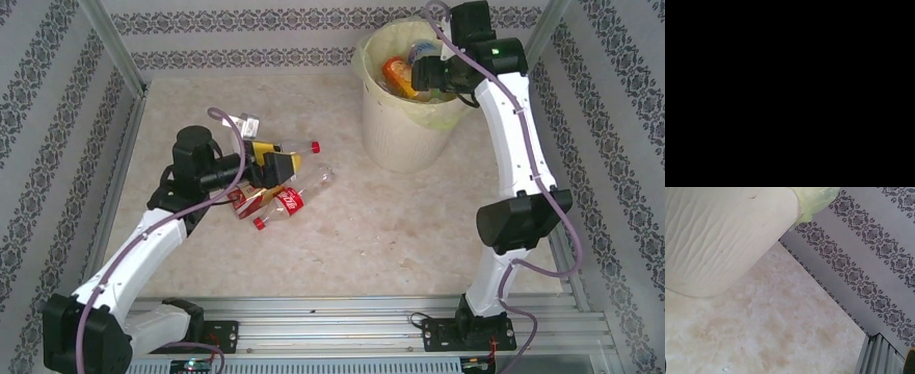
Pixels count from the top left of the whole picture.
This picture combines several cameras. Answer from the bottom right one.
**Question:** how much further forward from the fingertips to the bin at (707, 218)
(Unit: millimetres)
**Answer:** 243

**Question:** How far does the bin at (707, 218) sit to either side of the jaws? (Unit: millimetres) Count left as positive.
**Answer:** +101

